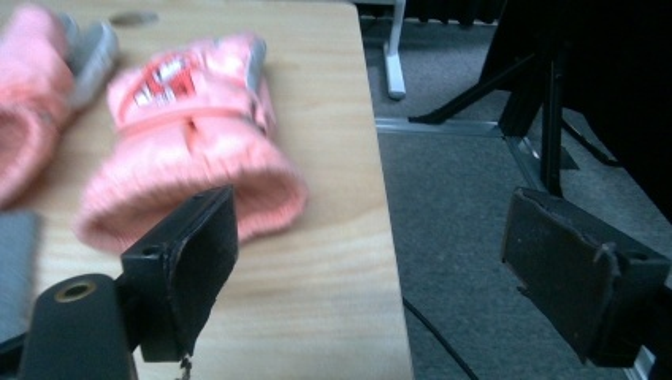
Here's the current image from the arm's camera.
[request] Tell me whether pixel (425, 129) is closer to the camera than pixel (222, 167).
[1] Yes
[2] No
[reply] [2] No
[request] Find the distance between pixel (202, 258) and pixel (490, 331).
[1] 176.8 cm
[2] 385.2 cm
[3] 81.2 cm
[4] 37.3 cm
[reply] [3] 81.2 cm
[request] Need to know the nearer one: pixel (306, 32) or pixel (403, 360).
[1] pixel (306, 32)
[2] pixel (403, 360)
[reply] [2] pixel (403, 360)
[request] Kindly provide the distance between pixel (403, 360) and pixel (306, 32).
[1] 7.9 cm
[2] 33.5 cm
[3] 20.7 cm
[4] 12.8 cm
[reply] [2] 33.5 cm
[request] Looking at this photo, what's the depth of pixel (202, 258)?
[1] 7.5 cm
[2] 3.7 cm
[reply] [1] 7.5 cm
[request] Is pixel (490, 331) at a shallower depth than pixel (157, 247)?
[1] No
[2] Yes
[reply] [1] No
